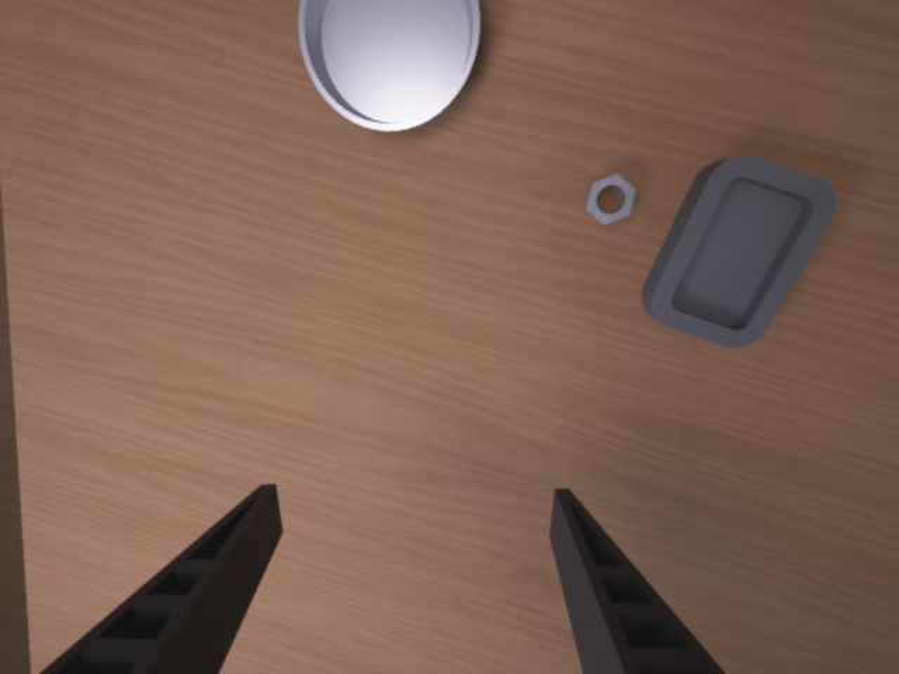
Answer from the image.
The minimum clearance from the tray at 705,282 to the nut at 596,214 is 2 centimeters.
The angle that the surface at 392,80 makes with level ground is 0 degrees.
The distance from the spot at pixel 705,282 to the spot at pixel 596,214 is 6 centimeters.
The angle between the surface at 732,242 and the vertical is 90 degrees.
